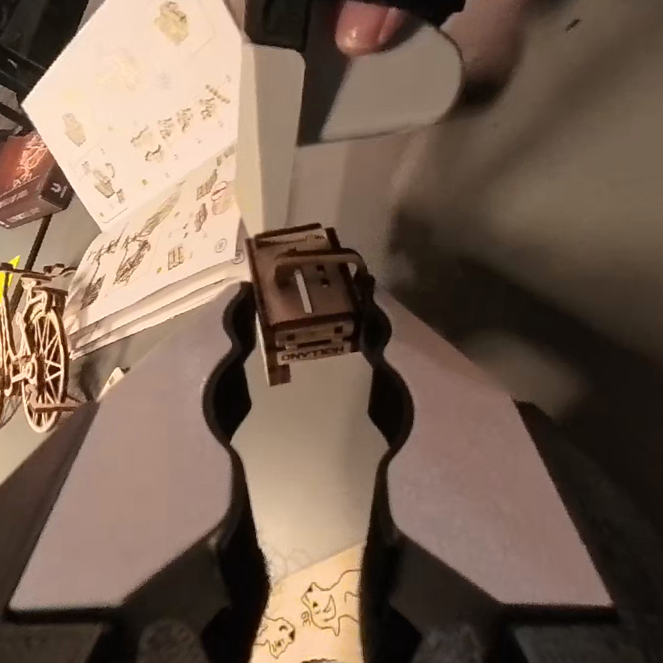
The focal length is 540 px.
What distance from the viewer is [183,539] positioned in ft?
0.226

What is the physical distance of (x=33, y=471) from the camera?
0.258ft

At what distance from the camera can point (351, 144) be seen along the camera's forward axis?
212 millimetres

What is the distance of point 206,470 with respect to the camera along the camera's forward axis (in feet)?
0.261

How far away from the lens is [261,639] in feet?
0.504

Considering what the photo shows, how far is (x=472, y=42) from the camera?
18.7cm

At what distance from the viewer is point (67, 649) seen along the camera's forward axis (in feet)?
0.187

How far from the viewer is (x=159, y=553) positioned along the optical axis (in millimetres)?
67
